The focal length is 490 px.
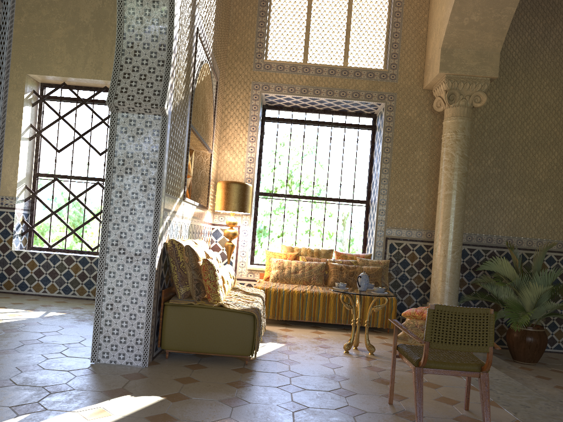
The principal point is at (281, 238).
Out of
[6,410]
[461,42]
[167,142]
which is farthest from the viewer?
[461,42]

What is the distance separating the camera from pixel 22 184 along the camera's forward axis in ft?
36.7

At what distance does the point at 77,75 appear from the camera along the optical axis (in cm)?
1098

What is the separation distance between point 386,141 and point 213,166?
3941 mm

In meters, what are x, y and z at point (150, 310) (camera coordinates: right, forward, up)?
(-1.60, 5.95, -0.89)

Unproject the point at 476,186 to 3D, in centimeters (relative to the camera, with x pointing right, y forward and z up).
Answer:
(441, 1102, 117)

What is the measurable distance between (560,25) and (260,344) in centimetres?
990

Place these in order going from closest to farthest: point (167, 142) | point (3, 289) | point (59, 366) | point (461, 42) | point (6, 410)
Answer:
1. point (6, 410)
2. point (59, 366)
3. point (167, 142)
4. point (461, 42)
5. point (3, 289)

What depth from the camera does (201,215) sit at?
9.29 m

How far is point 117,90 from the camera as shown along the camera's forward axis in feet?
19.3

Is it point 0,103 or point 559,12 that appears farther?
point 559,12

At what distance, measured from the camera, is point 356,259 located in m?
10.8

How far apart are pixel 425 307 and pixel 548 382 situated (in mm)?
2342

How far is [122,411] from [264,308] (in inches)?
147

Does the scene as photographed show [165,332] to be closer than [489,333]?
No

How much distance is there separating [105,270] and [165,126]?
6.26 feet

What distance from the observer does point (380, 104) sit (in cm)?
1117

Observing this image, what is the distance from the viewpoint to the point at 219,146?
10.9 metres

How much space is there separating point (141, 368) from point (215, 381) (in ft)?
3.19

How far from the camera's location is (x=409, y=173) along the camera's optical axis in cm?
1101

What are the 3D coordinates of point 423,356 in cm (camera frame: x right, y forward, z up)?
(134, 459, -111)

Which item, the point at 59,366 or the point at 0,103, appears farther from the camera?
the point at 59,366

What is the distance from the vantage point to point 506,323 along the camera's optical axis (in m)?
11.0
